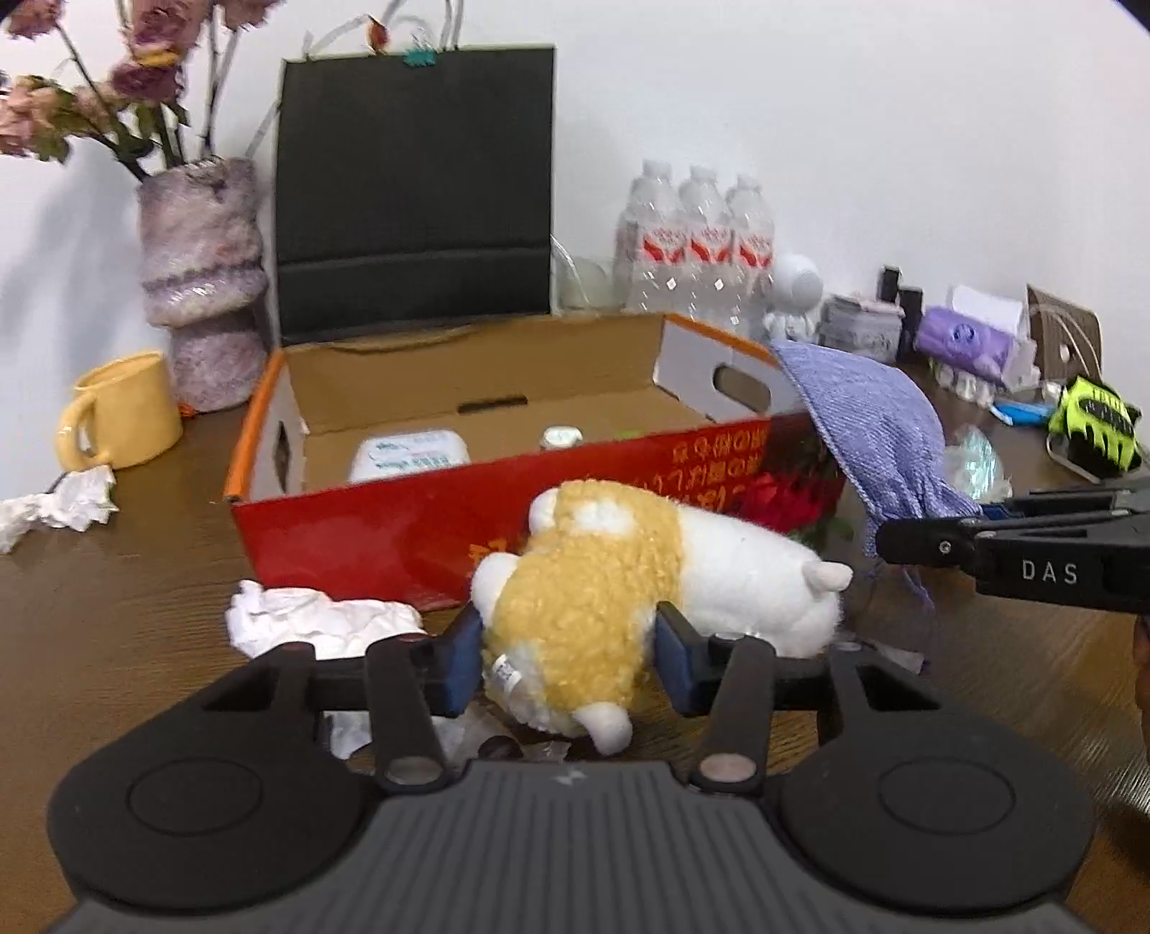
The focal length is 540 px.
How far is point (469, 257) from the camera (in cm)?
44.3
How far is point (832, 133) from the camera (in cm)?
57.1
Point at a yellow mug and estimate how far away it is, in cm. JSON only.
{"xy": [118, 410], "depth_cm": 31.2}
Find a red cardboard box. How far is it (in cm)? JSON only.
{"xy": [402, 532], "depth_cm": 18.9}
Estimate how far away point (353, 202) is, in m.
0.392
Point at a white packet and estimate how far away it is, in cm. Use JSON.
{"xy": [410, 457], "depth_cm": 25.6}
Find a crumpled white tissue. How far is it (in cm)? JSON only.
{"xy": [316, 626], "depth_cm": 16.8}
